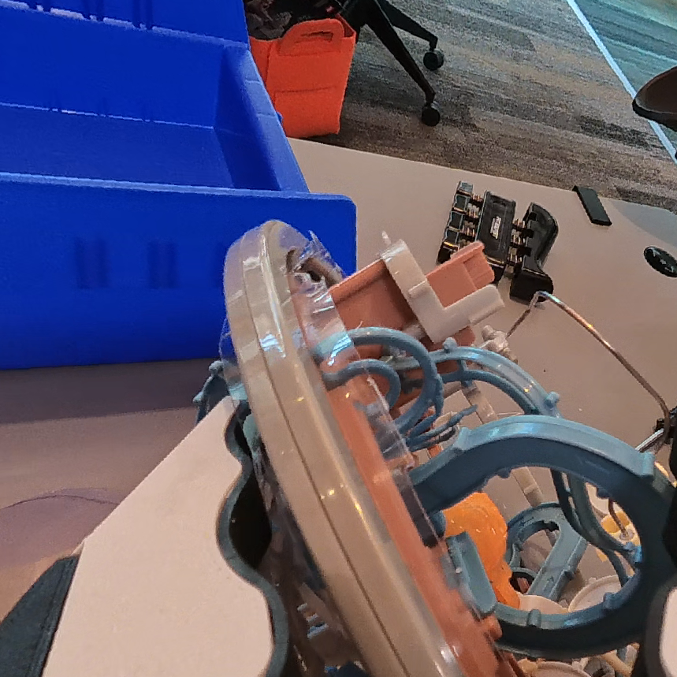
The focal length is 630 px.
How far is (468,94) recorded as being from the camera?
238.8 centimetres

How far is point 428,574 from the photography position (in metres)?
0.09

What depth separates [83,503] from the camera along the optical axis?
0.26 m

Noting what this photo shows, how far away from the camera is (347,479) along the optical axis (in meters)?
0.09

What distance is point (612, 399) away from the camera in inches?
14.42
